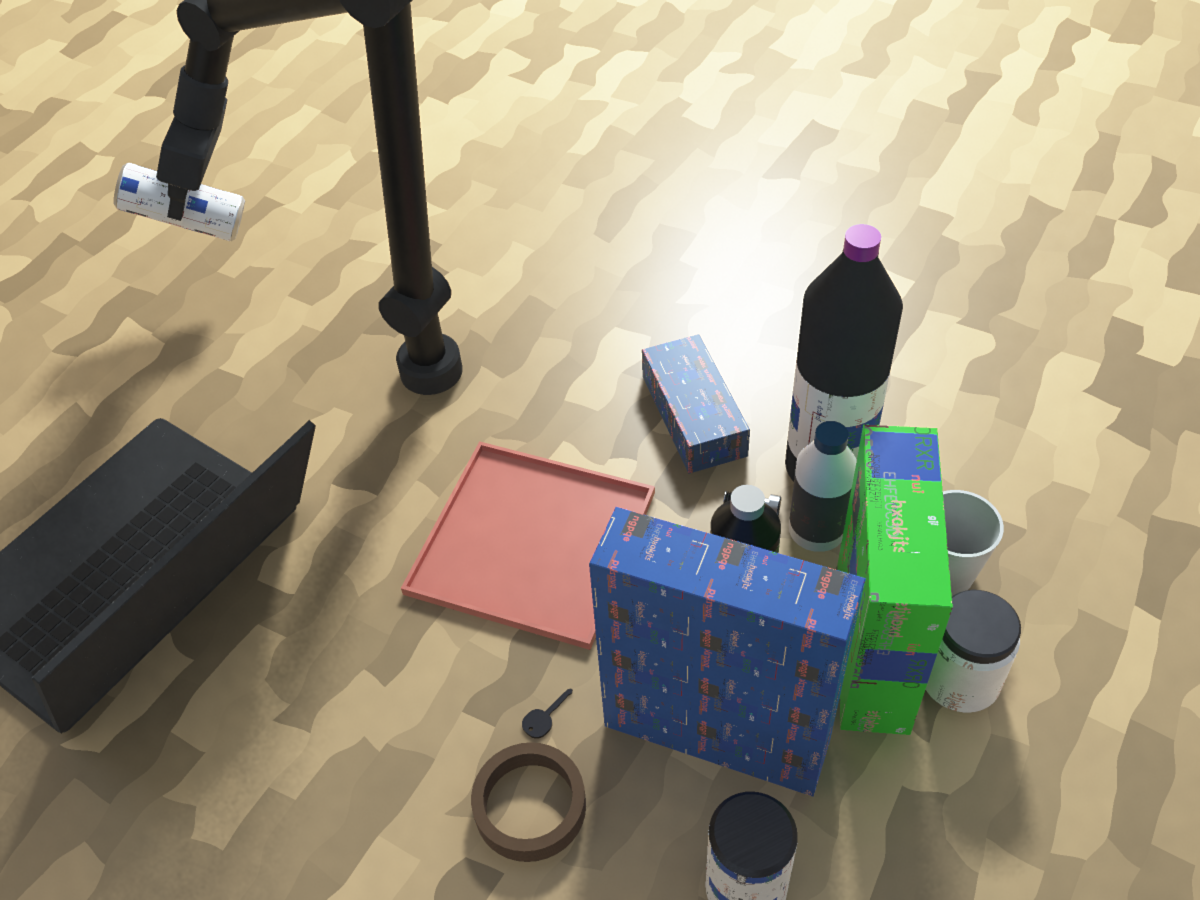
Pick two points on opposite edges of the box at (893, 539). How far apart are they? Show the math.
True size ≈ 27.3 cm
Endpoints: (891, 426), (897, 733)
Apparent size = sqrt((897 - 891)^2 + (733 - 426)^2) = 307 px
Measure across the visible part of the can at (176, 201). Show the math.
True size ≈ 13.5 cm
Endpoints: (116, 184), (240, 219)
Apparent size = sqrt((240 - 116)^2 + (219 - 184)^2) = 129 px
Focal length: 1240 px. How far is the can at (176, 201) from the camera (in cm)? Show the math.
Depth = focal length * true size / apparent size = 1240 * 13.5 / 129 = 129.8 cm
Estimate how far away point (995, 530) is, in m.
1.136
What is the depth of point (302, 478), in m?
1.211
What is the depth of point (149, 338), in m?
1.449
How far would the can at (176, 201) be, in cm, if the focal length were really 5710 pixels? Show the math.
Depth = focal length * true size / apparent size = 5710 * 13.5 / 129 = 597.6 cm
